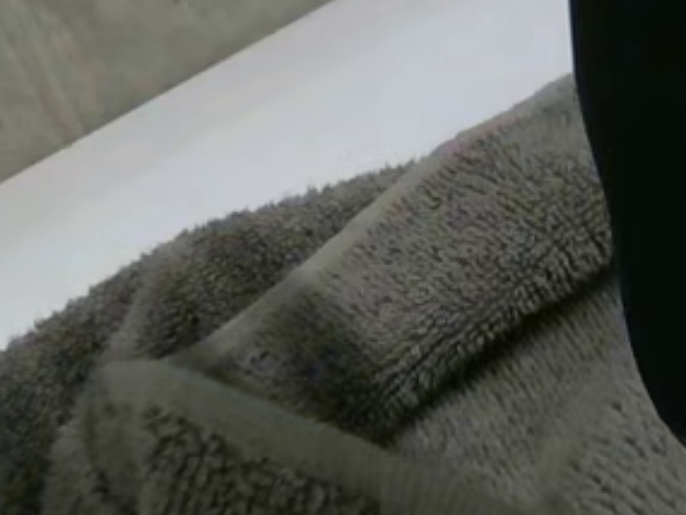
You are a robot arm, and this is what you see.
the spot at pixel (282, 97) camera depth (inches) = 23.4
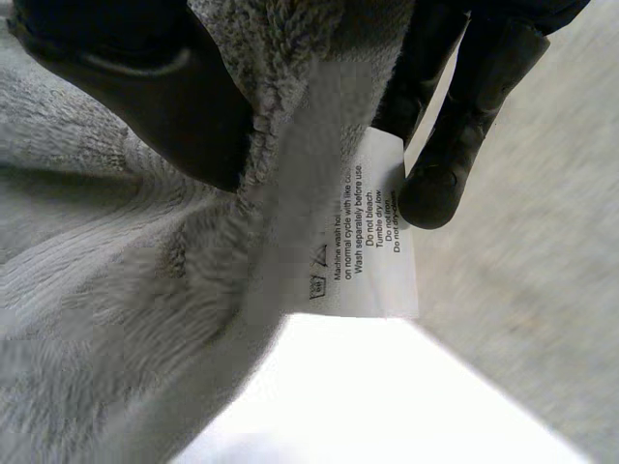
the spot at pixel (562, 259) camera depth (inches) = 22.6
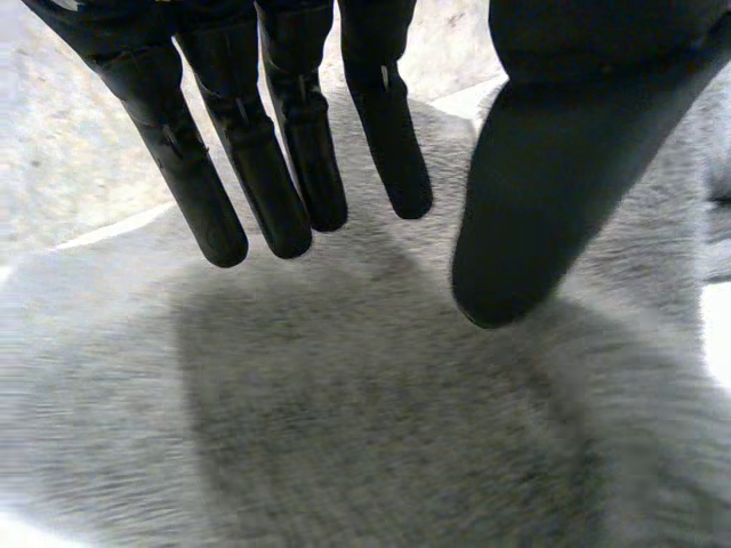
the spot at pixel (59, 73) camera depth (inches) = 20.5
